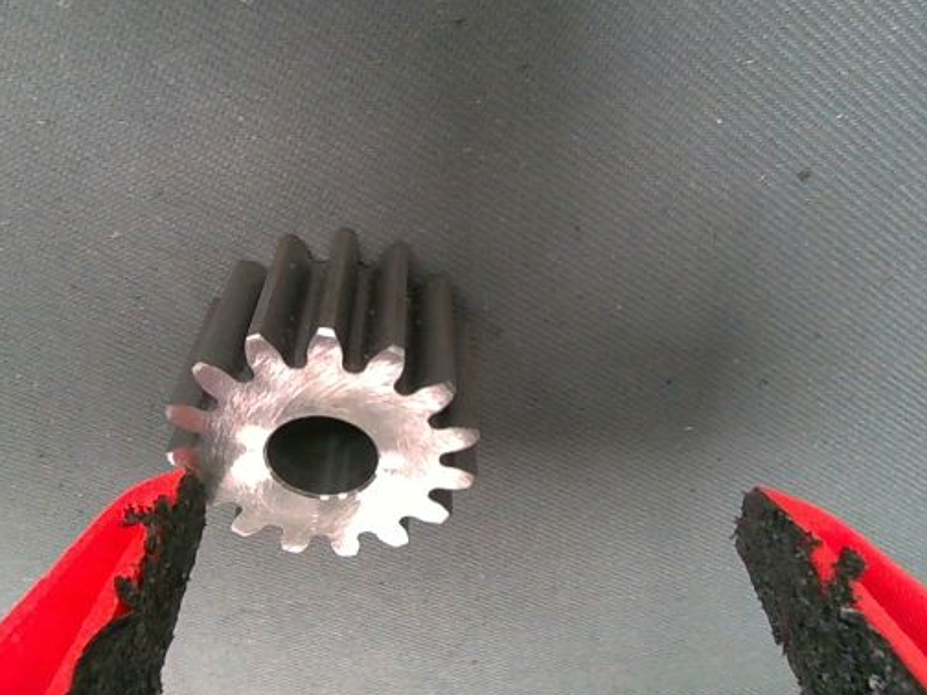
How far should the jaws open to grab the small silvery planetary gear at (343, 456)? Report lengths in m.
0.035 metres.
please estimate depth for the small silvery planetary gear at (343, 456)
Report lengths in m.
0.097 metres.
